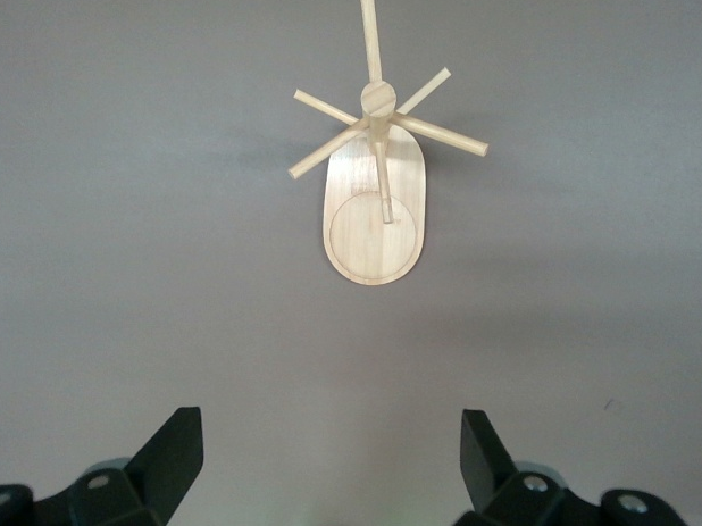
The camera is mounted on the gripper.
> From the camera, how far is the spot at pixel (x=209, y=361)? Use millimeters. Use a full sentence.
The depth of the spot at pixel (x=209, y=361) is 656 mm.
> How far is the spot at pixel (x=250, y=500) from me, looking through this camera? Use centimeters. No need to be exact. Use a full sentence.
In this image, the depth of the spot at pixel (x=250, y=500) is roughly 69 cm.
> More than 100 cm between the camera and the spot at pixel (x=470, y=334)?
nope
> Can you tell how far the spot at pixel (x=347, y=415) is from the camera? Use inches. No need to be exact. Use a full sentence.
The spot at pixel (x=347, y=415) is at a depth of 26 in.
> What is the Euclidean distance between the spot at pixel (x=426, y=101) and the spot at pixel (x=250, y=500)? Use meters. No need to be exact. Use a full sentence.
distance from the spot at pixel (x=426, y=101) to the spot at pixel (x=250, y=500) is roughly 0.65 m
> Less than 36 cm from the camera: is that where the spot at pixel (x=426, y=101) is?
nope
